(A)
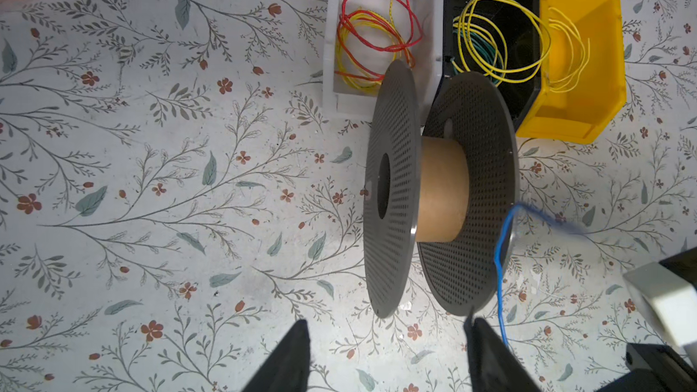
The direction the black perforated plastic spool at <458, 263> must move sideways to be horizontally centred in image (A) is left.
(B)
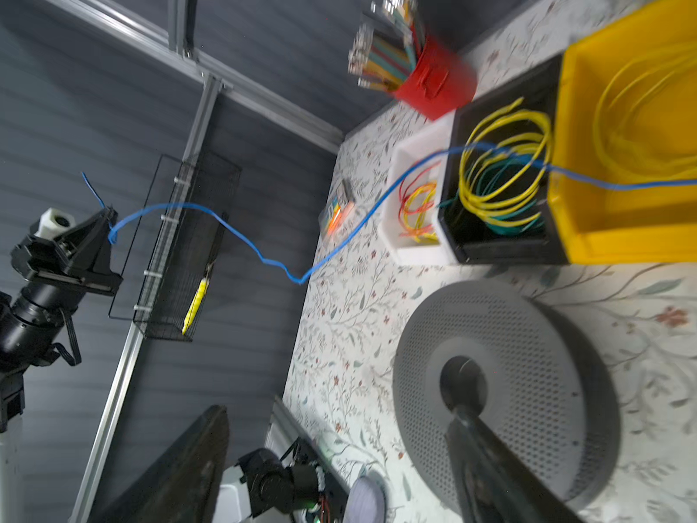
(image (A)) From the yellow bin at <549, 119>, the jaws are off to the left as seen in the photo.
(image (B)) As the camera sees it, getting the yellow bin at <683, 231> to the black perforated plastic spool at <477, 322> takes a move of 9.9 cm left, 7.8 cm down and 9.0 cm forward.
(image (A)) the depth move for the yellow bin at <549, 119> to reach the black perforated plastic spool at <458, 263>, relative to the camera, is closer
